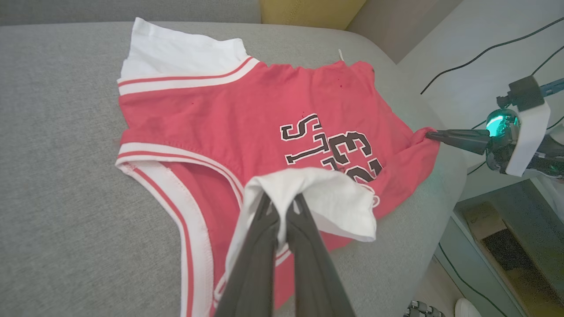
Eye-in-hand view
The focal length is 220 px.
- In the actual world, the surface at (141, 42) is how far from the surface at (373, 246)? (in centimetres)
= 35.9
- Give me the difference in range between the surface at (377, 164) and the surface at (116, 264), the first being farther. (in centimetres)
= 16.4
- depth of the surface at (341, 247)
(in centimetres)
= 23.1
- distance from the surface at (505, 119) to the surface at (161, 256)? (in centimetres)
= 44.3
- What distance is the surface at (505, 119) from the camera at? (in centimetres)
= 28.9
